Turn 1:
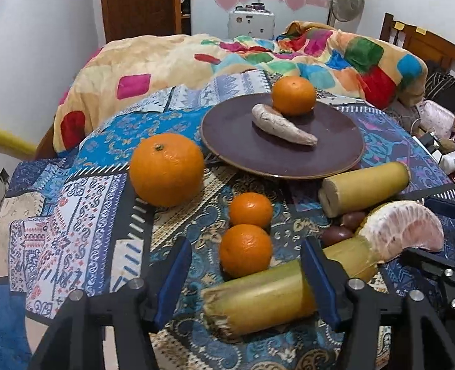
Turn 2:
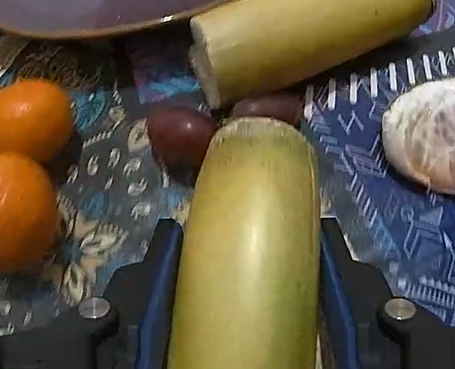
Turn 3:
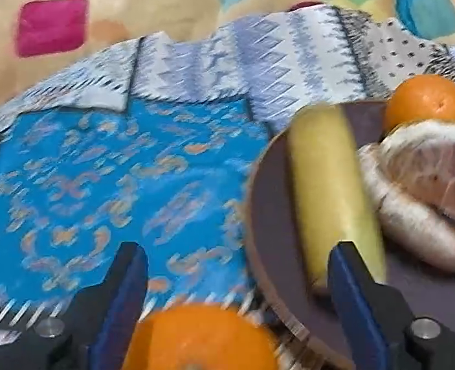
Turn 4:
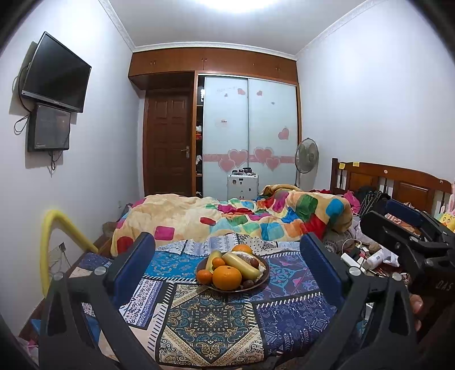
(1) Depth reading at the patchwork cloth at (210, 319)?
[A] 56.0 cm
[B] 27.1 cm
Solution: [B] 27.1 cm
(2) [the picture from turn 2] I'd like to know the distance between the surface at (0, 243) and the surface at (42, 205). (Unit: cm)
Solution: 1.7 cm
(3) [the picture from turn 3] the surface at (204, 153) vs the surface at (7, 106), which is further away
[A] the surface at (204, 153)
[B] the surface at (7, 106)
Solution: [B] the surface at (7, 106)
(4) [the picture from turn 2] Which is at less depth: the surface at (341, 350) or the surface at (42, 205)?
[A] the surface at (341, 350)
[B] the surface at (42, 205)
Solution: [A] the surface at (341, 350)
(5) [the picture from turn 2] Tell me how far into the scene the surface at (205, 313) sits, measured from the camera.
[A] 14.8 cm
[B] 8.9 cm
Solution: [B] 8.9 cm
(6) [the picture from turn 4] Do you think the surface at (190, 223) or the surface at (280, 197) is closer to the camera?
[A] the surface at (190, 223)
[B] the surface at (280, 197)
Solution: [A] the surface at (190, 223)
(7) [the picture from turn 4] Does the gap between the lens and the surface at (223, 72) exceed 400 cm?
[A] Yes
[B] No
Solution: [B] No
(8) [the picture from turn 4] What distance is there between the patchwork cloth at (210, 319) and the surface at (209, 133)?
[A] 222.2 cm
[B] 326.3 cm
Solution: [A] 222.2 cm
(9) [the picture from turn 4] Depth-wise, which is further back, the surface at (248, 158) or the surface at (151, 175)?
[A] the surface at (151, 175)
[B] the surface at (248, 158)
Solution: [A] the surface at (151, 175)
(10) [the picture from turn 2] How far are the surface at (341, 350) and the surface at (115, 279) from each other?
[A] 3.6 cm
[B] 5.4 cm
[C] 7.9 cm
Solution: [B] 5.4 cm
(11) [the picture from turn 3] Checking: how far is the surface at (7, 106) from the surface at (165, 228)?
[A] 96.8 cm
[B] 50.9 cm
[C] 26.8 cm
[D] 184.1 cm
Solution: [C] 26.8 cm
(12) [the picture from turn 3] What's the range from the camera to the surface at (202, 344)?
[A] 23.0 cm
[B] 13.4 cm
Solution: [B] 13.4 cm
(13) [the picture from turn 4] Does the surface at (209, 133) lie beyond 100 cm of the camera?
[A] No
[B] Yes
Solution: [B] Yes
